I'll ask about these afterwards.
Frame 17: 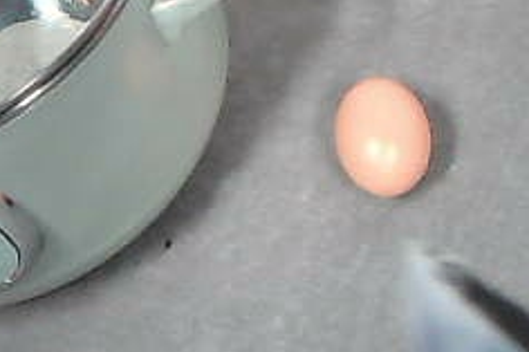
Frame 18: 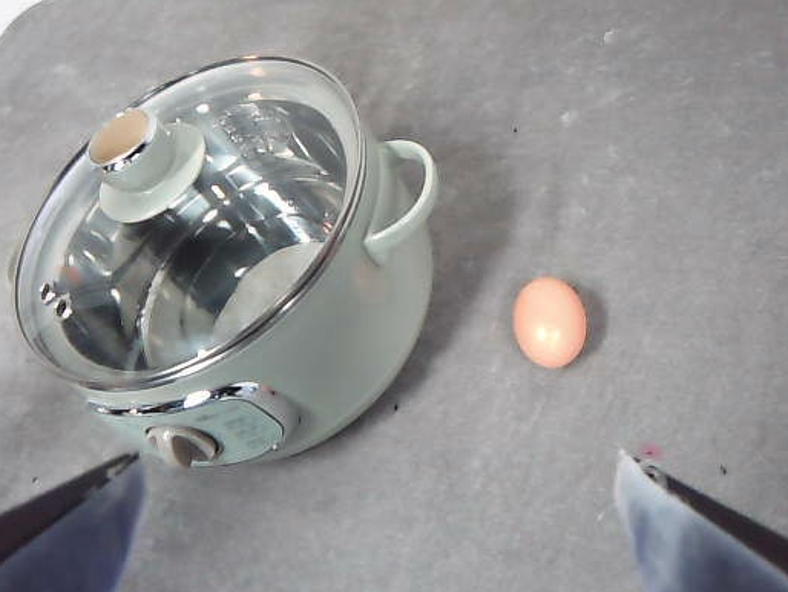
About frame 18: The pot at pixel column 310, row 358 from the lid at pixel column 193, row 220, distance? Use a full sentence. A straight line from the pot at pixel column 310, row 358 to the lid at pixel column 193, row 220 would be 18.6 centimeters long.
